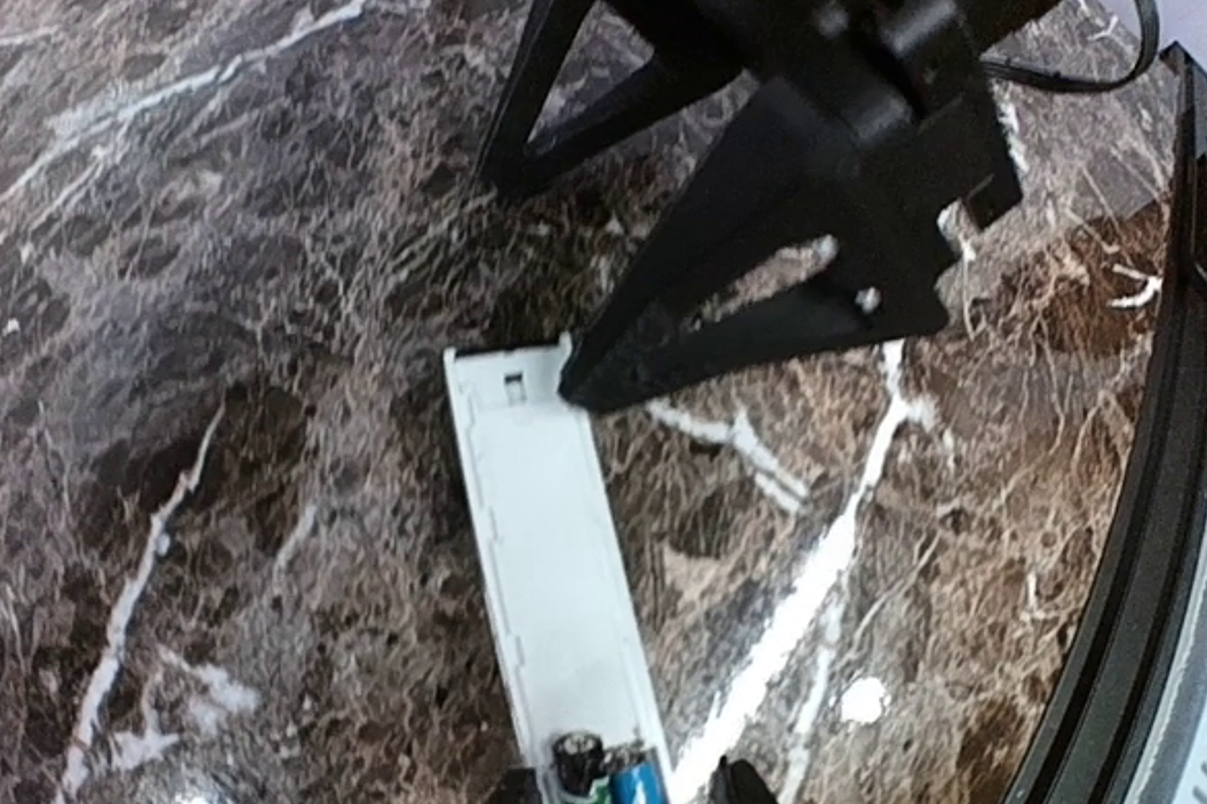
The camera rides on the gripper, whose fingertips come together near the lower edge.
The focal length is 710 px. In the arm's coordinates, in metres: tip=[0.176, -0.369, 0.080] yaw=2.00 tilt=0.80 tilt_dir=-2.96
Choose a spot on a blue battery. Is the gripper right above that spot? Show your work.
Blue battery: at (634, 778)
Where the gripper would land: (585, 764)
Gap right in the image ≈ 0.011 m
Gap up in the image ≈ -0.004 m
Image right, in the arm's axes = (cos(yaw), sin(yaw)) = (cos(2.00), sin(2.00)) = (-0.416, 0.909)
Image up, in the arm's axes = (-sin(yaw), cos(yaw)) = (-0.909, -0.416)
Move = gap right × image right + gap up × image up = 0.011 × (-0.416, 0.909) + (-0.004) × (-0.909, -0.416) = (-0.001, 0.012) m
Goal = tip + move = (0.176, -0.369) + (-0.001, 0.012) = (0.175, -0.357) m
Length of the move = √((-0.001)² + 0.012²) = 0.012 m
Lined up (within 0.02 m)? 0.012 < 0.02, so yes
